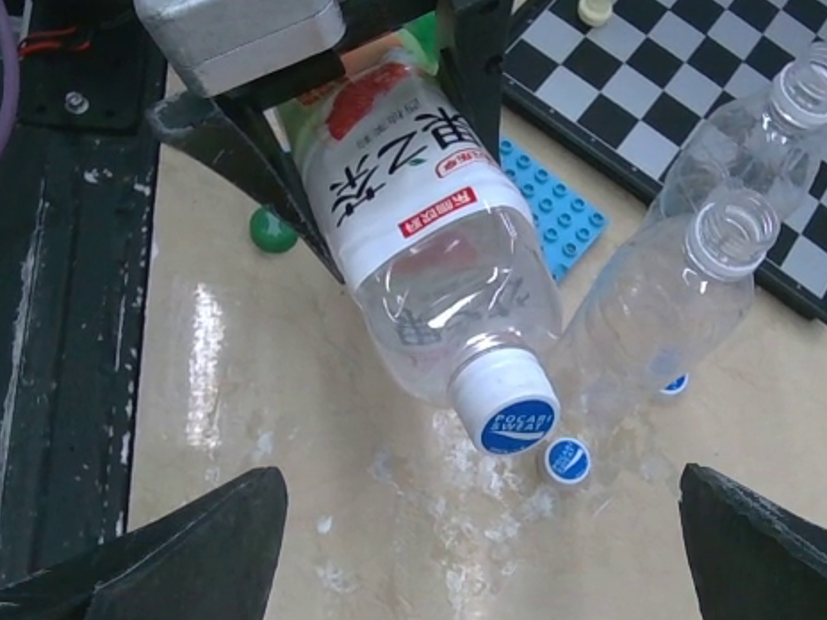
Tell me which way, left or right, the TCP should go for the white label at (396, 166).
Left, I think.
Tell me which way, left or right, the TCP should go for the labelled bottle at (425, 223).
Left, I think.
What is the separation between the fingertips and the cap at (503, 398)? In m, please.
Close to 0.060m.
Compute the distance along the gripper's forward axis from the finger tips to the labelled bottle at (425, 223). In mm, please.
105mm.
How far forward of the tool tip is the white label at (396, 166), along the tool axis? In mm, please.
The white label at (396, 166): 135mm.
